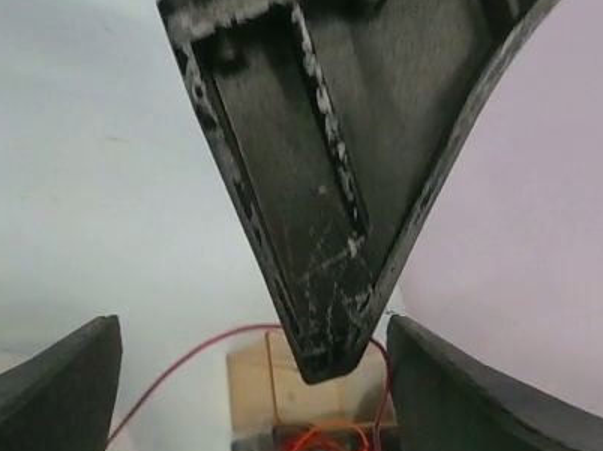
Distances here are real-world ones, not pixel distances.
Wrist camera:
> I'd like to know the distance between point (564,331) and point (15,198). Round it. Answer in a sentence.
Point (564,331) and point (15,198) are 57 centimetres apart.
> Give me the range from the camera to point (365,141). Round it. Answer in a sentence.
The distance between the lens and point (365,141) is 12 centimetres.
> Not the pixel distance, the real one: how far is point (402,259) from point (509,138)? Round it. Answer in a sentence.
The 3D distance between point (402,259) and point (509,138) comes to 64 centimetres.
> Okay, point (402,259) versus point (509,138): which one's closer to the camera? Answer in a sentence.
From the camera's viewpoint, the closer of point (402,259) and point (509,138) is point (402,259).
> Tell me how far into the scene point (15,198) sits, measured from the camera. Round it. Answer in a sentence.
From the viewpoint of this photo, point (15,198) is 46 centimetres away.
